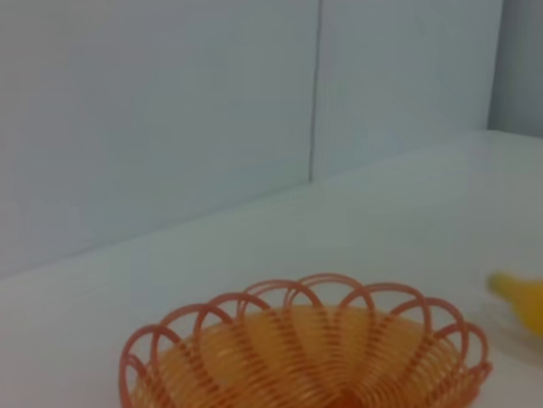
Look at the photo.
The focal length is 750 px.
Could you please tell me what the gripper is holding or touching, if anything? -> Nothing that can be seen
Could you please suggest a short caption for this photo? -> Woven basket on a white surface
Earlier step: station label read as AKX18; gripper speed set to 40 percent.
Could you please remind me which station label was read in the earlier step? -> The station label was read as AKX18.
Estimate the true distance between the point at (398,272) and the point near (144,97). (Unit: centimeters) Reply in plain English. -> It's about 22.0 cm.
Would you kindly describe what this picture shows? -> An orange woven basket with a looped rim sits on a white surface in front of pale wall panels, with a blurry yellow object partly visible at the right edge.
Depth comparison between the point at (101,166) and the basket near (304,387): which is farther? Reply in plain English. -> The point at (101,166) is the farther one.
